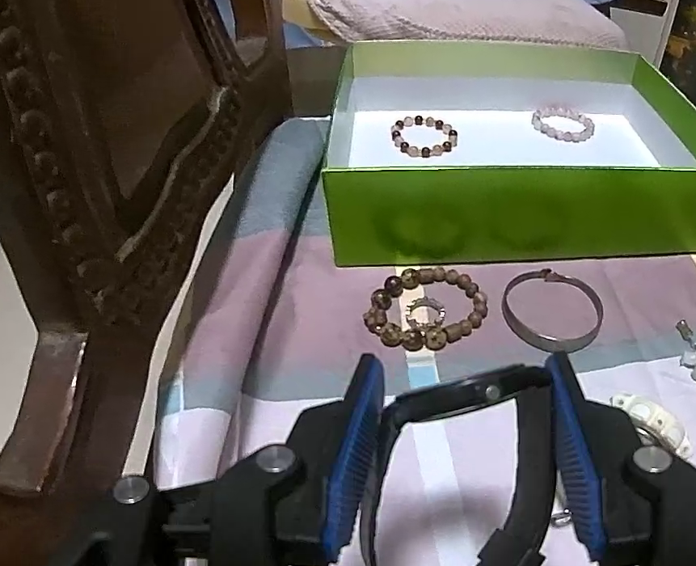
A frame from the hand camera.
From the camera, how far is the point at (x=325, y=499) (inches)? Somewhere near 2.9 in.
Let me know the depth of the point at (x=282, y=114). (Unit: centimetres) Close to 39.3 cm.
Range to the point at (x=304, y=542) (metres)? Around 0.067 m.
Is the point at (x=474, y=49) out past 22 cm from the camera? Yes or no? yes
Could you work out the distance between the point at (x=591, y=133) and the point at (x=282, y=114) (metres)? I'd say 0.272 m.
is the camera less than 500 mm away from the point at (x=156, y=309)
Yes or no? yes
